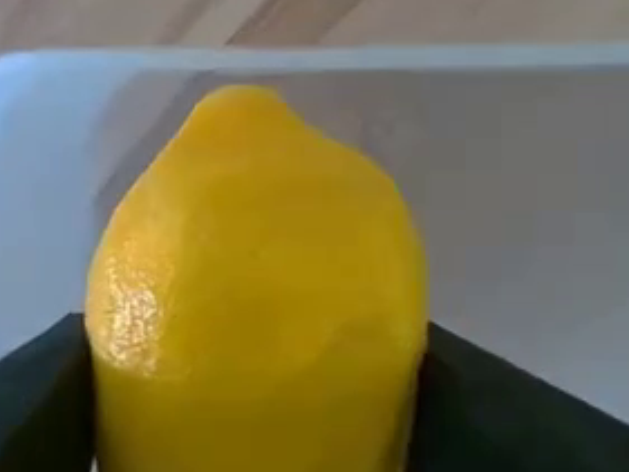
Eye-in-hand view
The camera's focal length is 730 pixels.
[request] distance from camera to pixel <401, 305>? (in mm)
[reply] From the viewpoint of this photo, pixel <401, 305> is 88 mm away.
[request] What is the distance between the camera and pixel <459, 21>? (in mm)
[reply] The distance between the lens and pixel <459, 21> is 131 mm.
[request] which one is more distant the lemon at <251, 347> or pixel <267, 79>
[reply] Depth comparison of the lemon at <251, 347> and pixel <267, 79>: the farther is pixel <267, 79>.
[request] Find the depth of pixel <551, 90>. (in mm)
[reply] Seen from the camera, pixel <551, 90> lies at a depth of 136 mm.
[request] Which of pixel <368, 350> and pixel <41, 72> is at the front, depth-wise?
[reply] Of pixel <368, 350> and pixel <41, 72>, the shallower in depth is pixel <368, 350>.
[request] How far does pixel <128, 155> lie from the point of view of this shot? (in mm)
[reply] The estimated depth of pixel <128, 155> from the camera is 134 mm.
